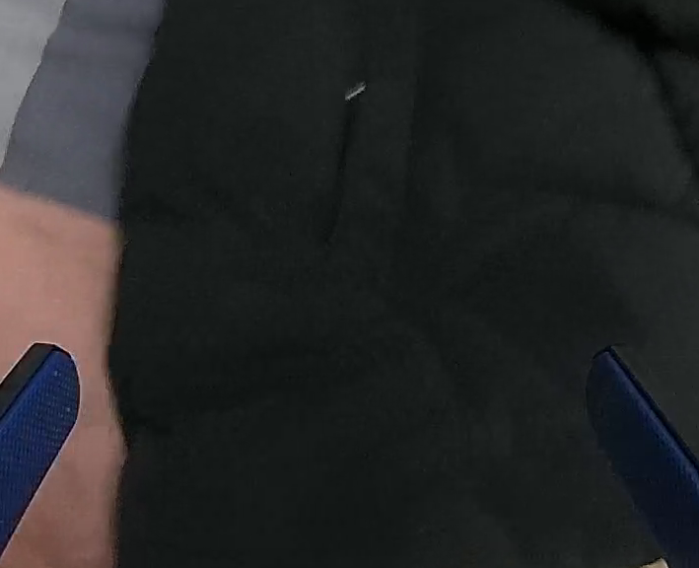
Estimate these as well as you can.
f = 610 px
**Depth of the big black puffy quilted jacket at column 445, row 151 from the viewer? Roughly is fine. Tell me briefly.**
It's roughly 241 mm from the lens.

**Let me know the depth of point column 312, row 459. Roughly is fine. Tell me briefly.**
It's 186 mm away.

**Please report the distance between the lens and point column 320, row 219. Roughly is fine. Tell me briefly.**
Looks like 218 mm.

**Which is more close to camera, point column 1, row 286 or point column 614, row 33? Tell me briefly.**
The closer one is point column 1, row 286.

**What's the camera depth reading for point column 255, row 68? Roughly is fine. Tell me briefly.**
The depth is 223 mm.

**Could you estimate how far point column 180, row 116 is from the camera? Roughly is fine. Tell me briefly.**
Approximately 206 mm.

